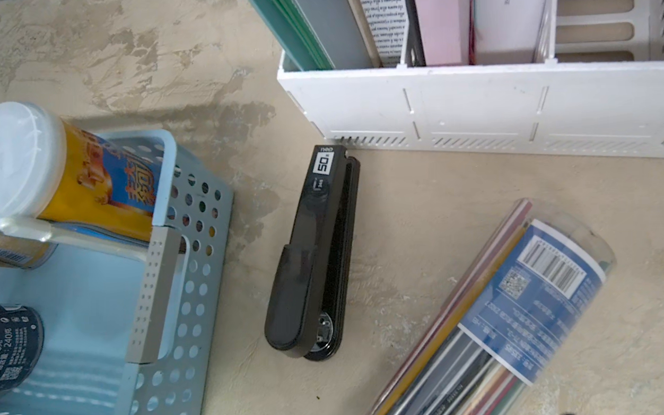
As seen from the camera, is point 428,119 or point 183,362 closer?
point 428,119

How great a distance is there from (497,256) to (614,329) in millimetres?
102

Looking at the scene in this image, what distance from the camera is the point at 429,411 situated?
0.184m

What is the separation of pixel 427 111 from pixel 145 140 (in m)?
0.200

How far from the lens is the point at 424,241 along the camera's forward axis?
26.7cm

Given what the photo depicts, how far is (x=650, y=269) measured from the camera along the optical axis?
0.202 m

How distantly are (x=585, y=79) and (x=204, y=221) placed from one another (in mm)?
276

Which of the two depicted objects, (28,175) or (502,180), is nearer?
(28,175)

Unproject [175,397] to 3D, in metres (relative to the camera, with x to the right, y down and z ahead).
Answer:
(-0.109, 0.127, 0.265)

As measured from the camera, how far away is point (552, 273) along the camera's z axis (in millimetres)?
170

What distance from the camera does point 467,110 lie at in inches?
8.88

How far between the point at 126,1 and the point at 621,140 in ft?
1.792

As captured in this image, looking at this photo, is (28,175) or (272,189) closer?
(28,175)

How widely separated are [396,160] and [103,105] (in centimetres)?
34.6

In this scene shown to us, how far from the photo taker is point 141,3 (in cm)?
48.2

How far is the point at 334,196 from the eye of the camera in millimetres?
268

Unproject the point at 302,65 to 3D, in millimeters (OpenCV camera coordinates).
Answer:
(-16, -81, 235)

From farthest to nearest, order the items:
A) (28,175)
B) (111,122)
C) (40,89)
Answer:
(40,89), (111,122), (28,175)

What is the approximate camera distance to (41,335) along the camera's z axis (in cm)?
37.7

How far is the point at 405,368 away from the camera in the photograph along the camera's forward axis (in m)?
0.204

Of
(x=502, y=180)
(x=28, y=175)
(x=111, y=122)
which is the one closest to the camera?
(x=28, y=175)

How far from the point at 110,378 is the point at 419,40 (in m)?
0.358

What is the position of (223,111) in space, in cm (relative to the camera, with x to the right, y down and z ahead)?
(-10.2, -8.6, 38.2)
